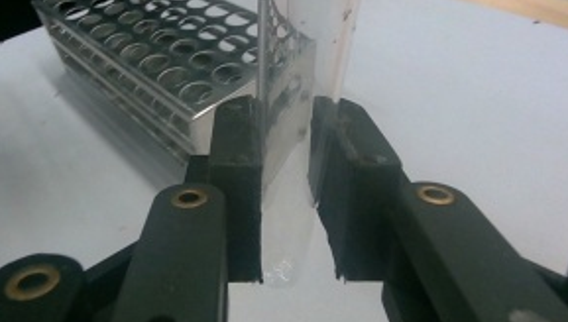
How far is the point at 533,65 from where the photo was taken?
35.3 centimetres

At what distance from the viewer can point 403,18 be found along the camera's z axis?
0.421 metres

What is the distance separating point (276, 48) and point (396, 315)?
52 millimetres

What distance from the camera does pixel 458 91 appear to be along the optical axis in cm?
33.6

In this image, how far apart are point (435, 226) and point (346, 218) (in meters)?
0.018

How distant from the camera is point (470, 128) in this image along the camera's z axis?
306 millimetres

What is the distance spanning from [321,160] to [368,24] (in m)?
0.366

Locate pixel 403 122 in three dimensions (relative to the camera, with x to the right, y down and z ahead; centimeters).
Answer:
(8.6, -2.8, 31.5)

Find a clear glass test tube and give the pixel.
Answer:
(311, 30)

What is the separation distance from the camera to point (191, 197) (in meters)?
0.074

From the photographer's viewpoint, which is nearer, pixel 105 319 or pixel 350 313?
pixel 105 319

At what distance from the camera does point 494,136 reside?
0.984 feet

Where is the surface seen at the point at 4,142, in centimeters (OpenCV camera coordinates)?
(-22.7, -1.5, 33.0)

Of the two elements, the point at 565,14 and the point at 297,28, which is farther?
the point at 565,14

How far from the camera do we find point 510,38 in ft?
1.255

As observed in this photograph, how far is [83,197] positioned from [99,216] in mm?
24

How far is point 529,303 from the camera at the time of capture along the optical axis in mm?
54

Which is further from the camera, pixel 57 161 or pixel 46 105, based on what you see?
pixel 46 105
